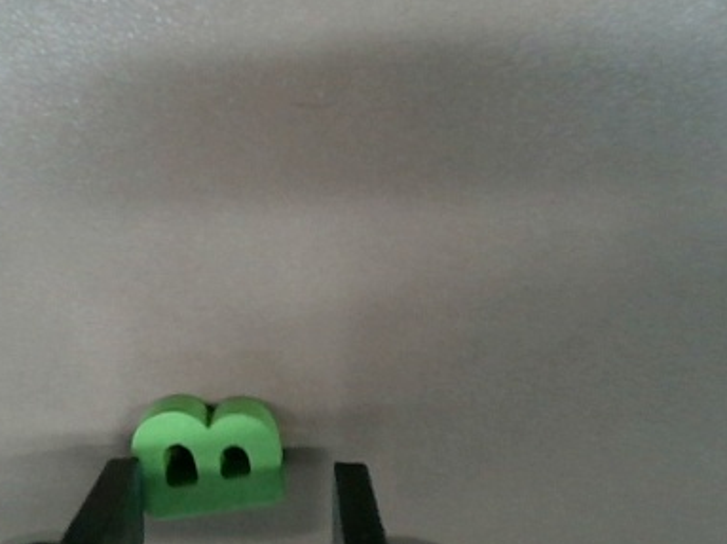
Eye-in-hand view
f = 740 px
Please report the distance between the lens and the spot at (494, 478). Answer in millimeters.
approx. 172mm
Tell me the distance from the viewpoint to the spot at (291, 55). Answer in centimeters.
approx. 14.3cm
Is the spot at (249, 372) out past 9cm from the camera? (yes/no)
yes
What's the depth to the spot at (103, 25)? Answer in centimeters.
approx. 13.7cm
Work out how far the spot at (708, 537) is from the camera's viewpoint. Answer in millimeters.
approx. 183mm
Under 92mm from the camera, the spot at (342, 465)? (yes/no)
no
